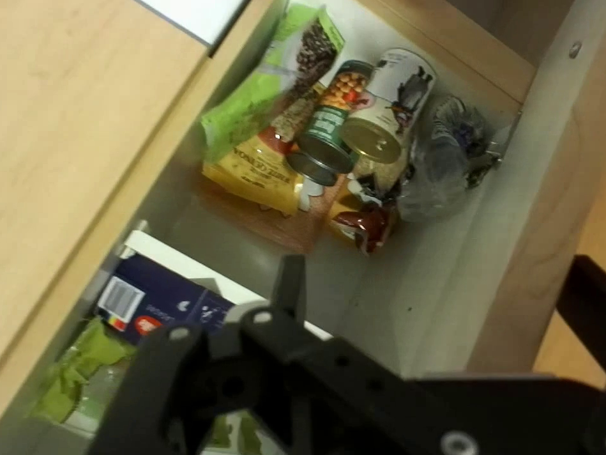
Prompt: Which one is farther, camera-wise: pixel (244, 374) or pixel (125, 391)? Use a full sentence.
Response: Comparing pixel (244, 374) with pixel (125, 391), the object at greater depth is pixel (244, 374).

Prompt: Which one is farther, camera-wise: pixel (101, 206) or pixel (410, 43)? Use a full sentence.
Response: Comparing pixel (101, 206) with pixel (410, 43), the object at greater depth is pixel (410, 43).

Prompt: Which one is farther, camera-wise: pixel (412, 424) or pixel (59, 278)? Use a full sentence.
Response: Comparing pixel (412, 424) with pixel (59, 278), the object at greater depth is pixel (59, 278).

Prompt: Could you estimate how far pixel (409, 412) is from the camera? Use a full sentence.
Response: In this image, the depth of pixel (409, 412) is roughly 75 millimetres.

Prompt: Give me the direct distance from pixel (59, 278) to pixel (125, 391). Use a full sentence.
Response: The actual distance between pixel (59, 278) and pixel (125, 391) is close to 301 millimetres.

